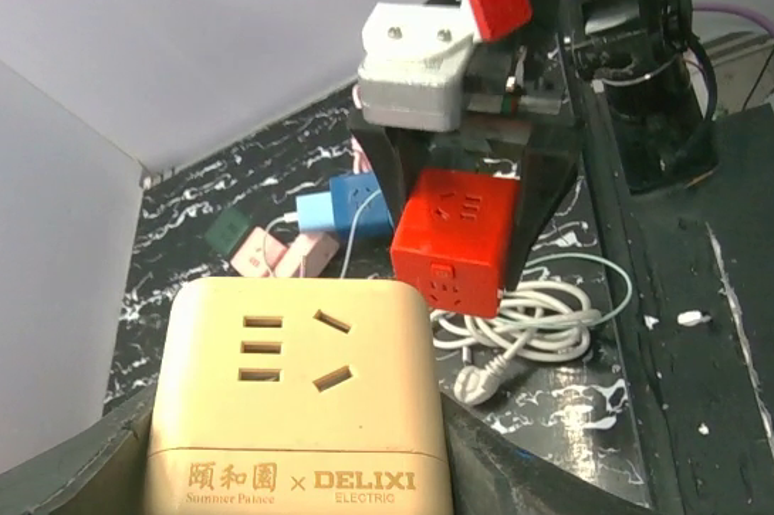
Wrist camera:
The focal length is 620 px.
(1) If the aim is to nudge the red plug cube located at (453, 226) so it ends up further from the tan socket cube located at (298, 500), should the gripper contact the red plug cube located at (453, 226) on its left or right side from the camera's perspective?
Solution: left
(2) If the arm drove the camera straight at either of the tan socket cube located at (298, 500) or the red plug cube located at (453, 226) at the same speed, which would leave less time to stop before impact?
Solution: the tan socket cube
